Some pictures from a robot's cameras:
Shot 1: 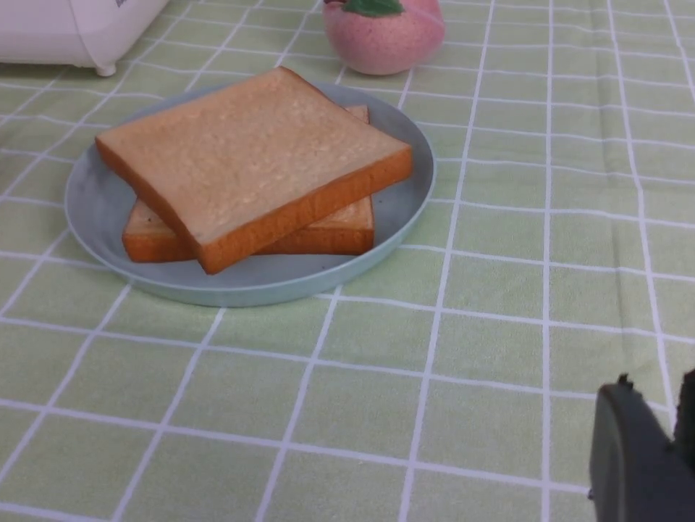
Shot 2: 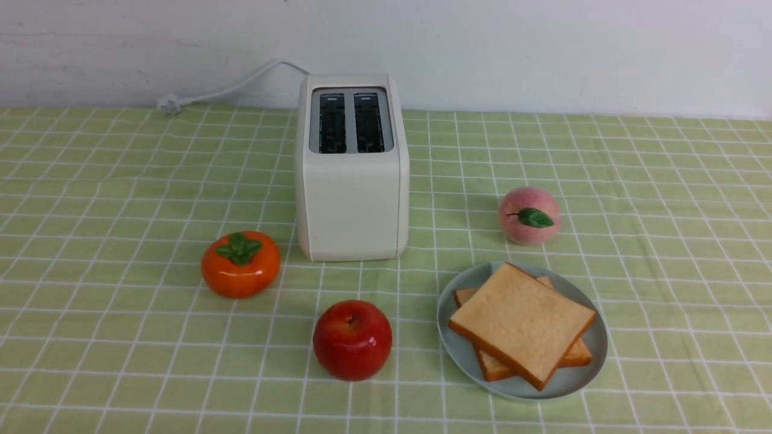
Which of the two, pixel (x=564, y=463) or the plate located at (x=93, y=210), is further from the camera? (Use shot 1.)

The plate located at (x=93, y=210).

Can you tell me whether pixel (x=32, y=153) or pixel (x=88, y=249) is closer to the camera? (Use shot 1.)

Pixel (x=88, y=249).

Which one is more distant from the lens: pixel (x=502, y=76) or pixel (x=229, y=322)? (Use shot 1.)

Pixel (x=502, y=76).

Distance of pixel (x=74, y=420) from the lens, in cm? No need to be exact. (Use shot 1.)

26cm.

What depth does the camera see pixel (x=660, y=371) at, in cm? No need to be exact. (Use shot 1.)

26cm.

